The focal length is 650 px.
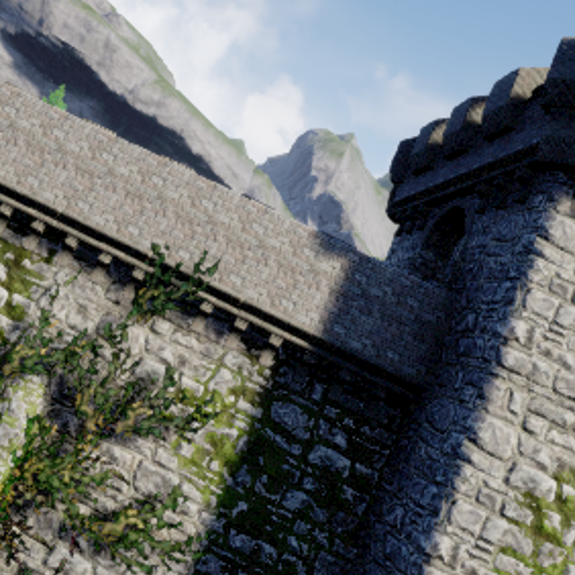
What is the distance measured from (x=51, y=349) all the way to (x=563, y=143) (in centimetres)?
1362

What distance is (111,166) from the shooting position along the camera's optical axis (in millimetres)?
16881

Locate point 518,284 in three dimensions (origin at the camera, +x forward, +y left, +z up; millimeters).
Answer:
(16675, -5167, 259)

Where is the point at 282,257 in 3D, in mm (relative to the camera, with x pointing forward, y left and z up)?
(17872, 237, 887)

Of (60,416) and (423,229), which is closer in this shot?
(60,416)

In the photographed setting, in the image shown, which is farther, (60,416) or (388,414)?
(388,414)

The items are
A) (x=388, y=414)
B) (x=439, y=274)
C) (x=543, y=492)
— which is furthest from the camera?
(x=439, y=274)

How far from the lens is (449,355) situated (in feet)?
59.5

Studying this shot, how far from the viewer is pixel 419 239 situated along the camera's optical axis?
23.6 metres

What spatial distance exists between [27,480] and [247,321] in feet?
22.3

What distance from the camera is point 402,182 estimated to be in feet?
86.1

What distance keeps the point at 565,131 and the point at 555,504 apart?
832 cm

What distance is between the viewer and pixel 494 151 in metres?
19.4

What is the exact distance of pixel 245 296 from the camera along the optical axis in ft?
57.8

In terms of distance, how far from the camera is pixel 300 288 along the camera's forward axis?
58.9 ft

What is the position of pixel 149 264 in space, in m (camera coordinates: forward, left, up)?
(17.17, 3.71, 0.66)

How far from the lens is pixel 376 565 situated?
683 inches

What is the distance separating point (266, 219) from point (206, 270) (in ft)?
7.16

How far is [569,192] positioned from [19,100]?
14.1 metres

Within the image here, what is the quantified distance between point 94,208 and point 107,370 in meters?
4.26

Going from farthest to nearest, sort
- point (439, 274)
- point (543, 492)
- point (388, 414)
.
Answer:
1. point (439, 274)
2. point (388, 414)
3. point (543, 492)

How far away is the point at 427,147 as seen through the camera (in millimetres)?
23618

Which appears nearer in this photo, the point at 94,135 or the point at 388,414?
the point at 94,135
